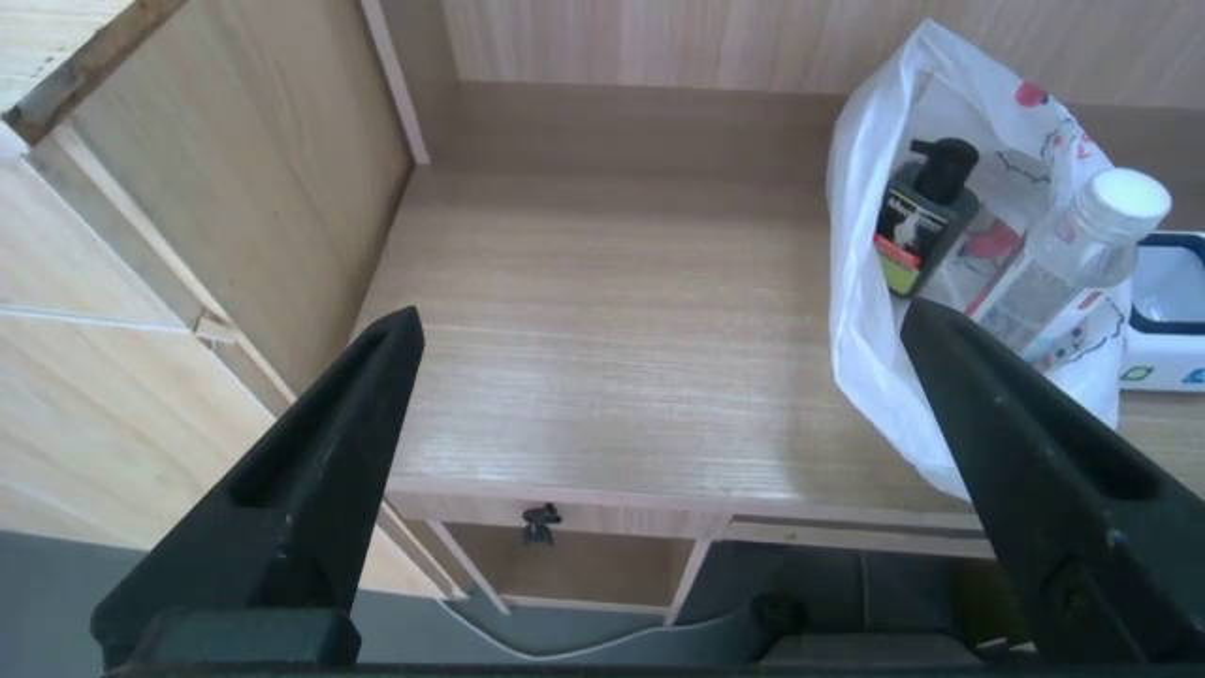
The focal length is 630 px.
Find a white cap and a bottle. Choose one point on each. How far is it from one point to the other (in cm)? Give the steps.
White cap: pixel (1123, 200), depth ≈ 32.7 cm
Bottle: pixel (1074, 260), depth ≈ 35.0 cm
Gap in the image plane ≈ 3.0 cm
Depth gap = 35.0 − 32.7 = 2.3 cm
Total distance = √(gap in the image plane² + depth gap²) = √(3.0² + 2.3²) = 3.8 cm
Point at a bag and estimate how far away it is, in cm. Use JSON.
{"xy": [938, 93], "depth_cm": 50.7}
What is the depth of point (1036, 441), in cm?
9.0
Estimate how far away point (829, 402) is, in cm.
47.9
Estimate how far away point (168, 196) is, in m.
0.341
